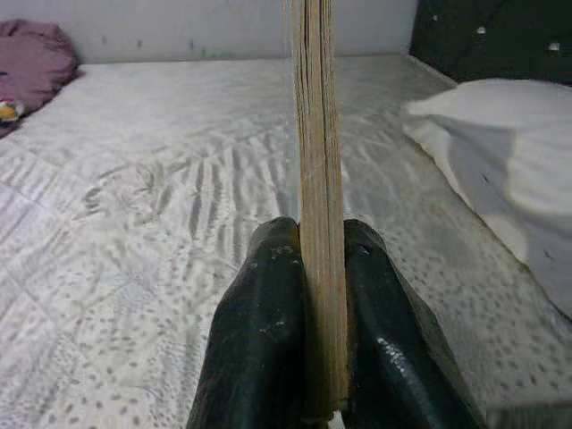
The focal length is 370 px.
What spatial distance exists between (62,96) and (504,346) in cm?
119.5

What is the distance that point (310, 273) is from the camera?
68 millimetres

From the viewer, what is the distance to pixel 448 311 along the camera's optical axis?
435 mm

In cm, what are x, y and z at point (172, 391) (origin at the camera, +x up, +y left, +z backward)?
(-17.5, 11.5, -35.7)

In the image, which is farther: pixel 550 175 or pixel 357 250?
pixel 550 175

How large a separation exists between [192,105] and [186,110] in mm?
38

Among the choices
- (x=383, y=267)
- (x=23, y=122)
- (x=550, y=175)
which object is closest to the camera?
(x=383, y=267)

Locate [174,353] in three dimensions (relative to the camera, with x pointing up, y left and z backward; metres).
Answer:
(-0.151, 0.122, -0.389)

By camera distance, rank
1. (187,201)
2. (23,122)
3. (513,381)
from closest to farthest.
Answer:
1. (513,381)
2. (187,201)
3. (23,122)

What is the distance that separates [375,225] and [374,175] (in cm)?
15.4

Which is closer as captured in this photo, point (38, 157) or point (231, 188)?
point (231, 188)

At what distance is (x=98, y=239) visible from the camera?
0.54 m

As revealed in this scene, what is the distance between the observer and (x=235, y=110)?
0.95 meters

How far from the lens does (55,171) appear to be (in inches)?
27.68

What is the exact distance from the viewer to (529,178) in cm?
47.7

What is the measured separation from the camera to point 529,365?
15.05 inches

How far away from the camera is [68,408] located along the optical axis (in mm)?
344

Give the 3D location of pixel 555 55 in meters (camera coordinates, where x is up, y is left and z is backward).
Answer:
(0.346, -0.585, -0.793)

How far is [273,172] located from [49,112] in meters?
0.67

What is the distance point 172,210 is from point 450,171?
0.48m

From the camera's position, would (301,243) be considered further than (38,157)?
No

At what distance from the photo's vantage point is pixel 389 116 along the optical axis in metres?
0.92

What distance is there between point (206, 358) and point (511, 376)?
1.384 feet
